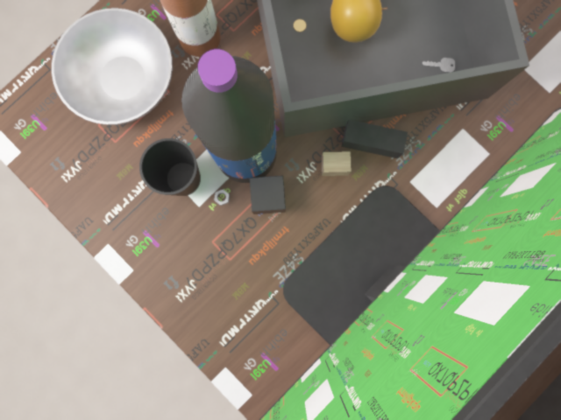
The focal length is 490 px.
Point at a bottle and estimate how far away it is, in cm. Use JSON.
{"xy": [232, 114], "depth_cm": 43.1}
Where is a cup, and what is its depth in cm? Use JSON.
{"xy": [170, 168], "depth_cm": 69.1}
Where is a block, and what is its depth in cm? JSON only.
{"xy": [267, 194], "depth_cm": 64.6}
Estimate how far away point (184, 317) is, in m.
0.675
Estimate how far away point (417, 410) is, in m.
0.246
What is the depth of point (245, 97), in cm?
42.7
